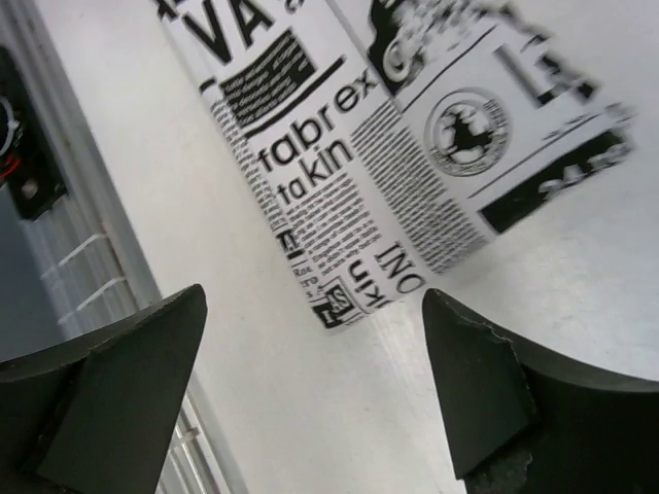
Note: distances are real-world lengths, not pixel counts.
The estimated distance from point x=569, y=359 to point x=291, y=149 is 0.248 m.
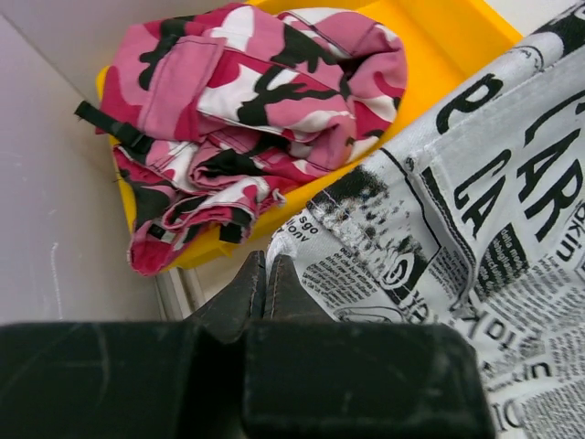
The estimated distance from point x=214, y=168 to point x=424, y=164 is 0.181 m.
